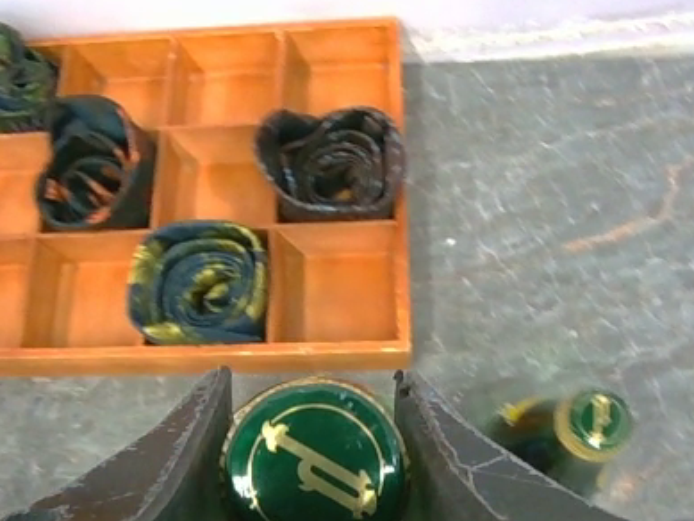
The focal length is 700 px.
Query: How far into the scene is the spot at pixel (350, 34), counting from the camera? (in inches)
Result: Around 21.6 in.
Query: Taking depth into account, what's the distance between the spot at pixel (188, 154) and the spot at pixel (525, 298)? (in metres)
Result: Around 0.272 m.
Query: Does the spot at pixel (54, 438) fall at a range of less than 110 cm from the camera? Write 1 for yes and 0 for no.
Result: 1
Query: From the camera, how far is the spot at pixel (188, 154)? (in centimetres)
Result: Around 53.6 cm.
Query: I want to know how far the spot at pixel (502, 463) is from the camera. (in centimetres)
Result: Around 9.3 cm.
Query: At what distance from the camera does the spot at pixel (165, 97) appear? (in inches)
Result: Around 20.8 in.
